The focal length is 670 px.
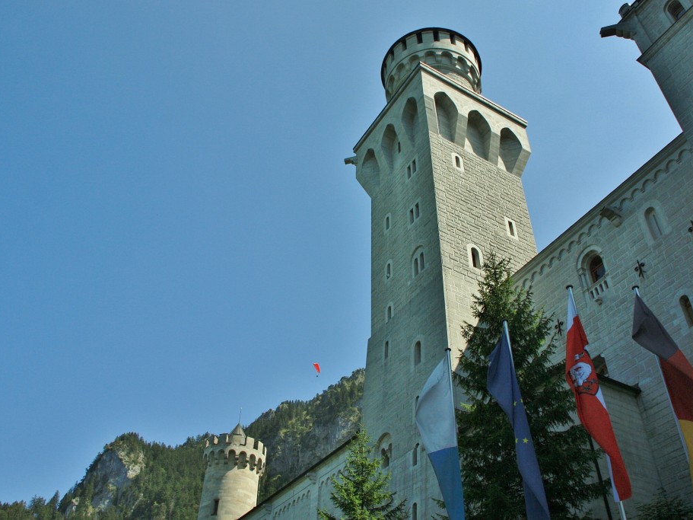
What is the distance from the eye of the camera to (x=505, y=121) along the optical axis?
1230 inches

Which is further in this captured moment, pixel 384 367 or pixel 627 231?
pixel 384 367

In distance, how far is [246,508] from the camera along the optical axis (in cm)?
3771

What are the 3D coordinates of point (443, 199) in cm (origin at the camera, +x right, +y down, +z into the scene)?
(368, -229, 2511)

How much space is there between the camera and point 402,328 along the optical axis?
2325 centimetres

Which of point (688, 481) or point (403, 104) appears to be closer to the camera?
point (688, 481)

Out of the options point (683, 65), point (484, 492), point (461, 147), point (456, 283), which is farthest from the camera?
point (461, 147)

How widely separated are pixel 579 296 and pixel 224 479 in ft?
86.3

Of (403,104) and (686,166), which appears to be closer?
(686,166)

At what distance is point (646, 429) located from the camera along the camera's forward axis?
1506 centimetres

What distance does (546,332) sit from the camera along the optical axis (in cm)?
1411

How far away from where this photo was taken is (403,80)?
3125 cm

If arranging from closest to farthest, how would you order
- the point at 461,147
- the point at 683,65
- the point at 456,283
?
1. the point at 683,65
2. the point at 456,283
3. the point at 461,147

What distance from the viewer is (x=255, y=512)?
3168cm

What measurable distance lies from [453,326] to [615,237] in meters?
5.44

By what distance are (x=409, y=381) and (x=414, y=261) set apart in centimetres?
505

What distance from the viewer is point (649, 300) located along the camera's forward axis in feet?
55.6

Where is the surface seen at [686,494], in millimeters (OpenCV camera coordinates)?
(6831, 4703, 13393)

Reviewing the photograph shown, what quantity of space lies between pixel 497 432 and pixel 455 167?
53.6ft

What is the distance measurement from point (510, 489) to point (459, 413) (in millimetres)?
1977

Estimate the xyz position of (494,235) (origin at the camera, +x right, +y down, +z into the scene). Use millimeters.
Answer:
(5710, -937, 25633)

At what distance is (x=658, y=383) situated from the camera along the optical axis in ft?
50.5

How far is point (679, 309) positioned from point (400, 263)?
11.3 meters
